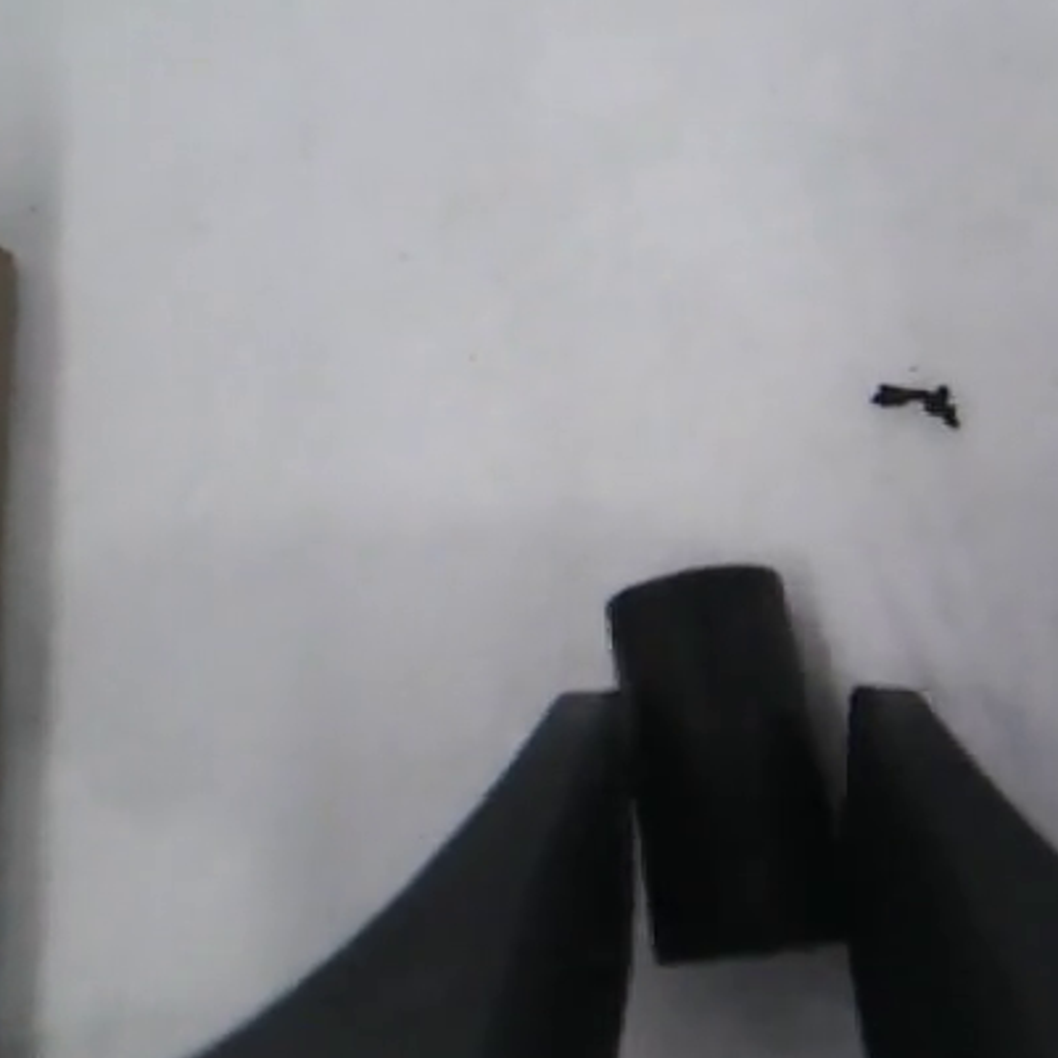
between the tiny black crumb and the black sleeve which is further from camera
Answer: tiny black crumb
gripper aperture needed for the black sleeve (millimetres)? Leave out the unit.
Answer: 16
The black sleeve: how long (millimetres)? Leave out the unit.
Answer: 31
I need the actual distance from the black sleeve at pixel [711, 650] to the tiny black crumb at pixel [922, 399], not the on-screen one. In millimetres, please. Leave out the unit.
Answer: 38
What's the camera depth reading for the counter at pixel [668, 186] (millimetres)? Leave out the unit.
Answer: 149
